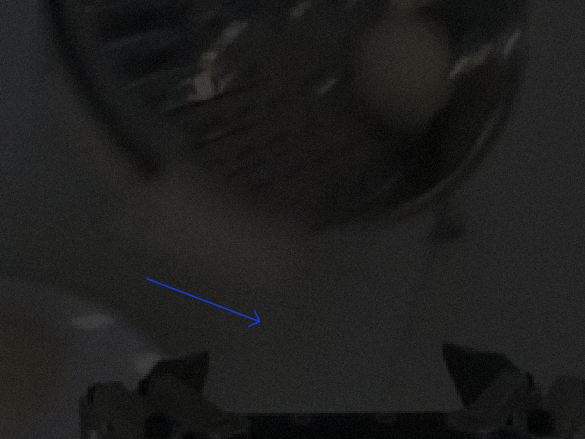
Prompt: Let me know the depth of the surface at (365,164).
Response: 40.2 centimeters.

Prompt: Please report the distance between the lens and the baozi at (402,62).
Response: 39.9 centimeters.

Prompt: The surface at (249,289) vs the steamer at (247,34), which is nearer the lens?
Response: The steamer at (247,34).

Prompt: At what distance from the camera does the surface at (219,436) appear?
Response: 14.9 centimeters.

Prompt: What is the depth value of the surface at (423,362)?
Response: 58.6 centimeters.

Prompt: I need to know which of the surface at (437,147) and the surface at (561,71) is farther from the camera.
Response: The surface at (561,71).

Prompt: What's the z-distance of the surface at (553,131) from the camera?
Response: 56.2 centimeters.

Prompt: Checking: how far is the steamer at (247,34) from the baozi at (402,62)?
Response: 10.9 centimeters.

